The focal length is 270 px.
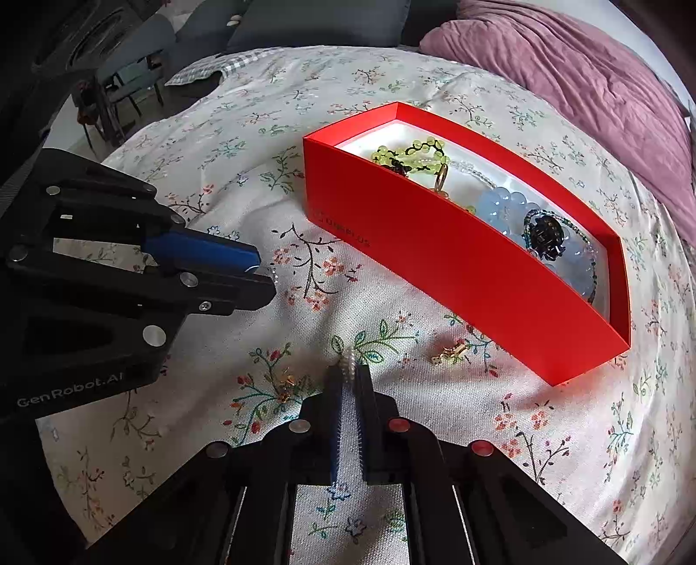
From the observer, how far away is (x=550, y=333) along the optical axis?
0.309 feet

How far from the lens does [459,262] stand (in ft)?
0.35

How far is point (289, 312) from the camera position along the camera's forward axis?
0.422ft

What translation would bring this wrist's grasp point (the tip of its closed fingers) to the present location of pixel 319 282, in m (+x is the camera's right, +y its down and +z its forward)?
(-0.016, -0.048, 0.006)

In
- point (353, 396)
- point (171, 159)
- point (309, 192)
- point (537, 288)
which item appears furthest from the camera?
point (171, 159)

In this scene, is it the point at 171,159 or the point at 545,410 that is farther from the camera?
the point at 171,159

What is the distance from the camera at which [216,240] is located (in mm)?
108

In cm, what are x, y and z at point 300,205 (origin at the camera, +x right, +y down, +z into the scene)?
(-3.1, -6.4, 16.1)

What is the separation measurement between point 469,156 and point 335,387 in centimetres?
15.6

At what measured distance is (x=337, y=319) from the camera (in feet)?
0.42

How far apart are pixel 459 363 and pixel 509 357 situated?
0.03 metres

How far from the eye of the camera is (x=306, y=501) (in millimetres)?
89

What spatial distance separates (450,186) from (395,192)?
1.91 inches

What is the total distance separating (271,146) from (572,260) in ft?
0.76

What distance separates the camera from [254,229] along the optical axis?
0.494ft

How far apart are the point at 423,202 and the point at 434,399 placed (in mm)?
84

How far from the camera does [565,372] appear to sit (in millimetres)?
99

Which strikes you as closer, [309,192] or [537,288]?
[537,288]

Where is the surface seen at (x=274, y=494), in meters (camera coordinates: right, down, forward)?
(-0.018, 0.044, 0.050)

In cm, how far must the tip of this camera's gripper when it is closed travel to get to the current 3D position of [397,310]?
4.1

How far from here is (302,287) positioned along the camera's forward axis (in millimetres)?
134

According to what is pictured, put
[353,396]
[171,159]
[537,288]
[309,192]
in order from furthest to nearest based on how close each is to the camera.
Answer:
1. [171,159]
2. [309,192]
3. [353,396]
4. [537,288]

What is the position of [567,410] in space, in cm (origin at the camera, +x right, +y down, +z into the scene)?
(11.7, 5.6, 10.0)

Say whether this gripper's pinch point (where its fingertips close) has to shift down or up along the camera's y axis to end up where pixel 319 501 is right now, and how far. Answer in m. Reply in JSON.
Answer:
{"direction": "down", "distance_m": 0.045}

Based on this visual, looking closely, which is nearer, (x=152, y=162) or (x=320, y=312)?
(x=320, y=312)

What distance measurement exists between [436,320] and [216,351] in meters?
0.11

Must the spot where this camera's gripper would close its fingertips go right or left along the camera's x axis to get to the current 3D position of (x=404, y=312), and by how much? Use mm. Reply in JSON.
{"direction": "right", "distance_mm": 26}
